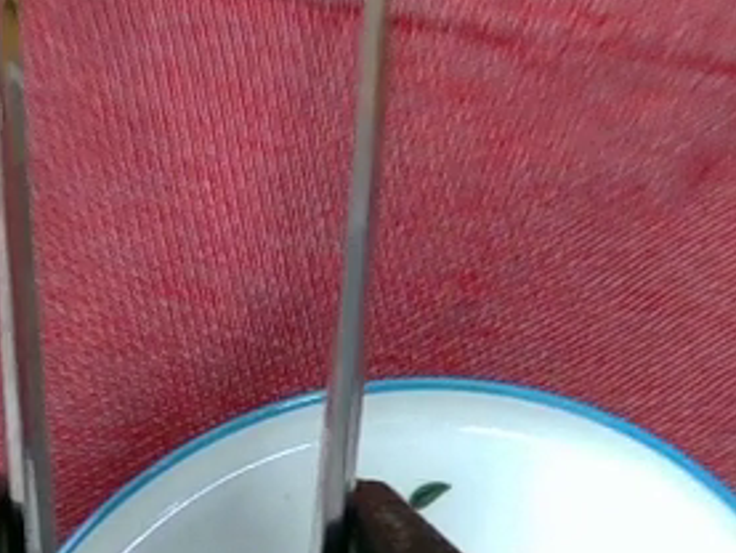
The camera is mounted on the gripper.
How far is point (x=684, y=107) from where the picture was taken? 25.1 cm.
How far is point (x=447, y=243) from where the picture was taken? 24.1 cm.
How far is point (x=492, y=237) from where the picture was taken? 24.3 cm.
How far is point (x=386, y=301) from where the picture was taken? 23.8 cm.
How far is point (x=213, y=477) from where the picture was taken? 22.5 cm.
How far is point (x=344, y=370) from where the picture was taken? 22.7 cm.
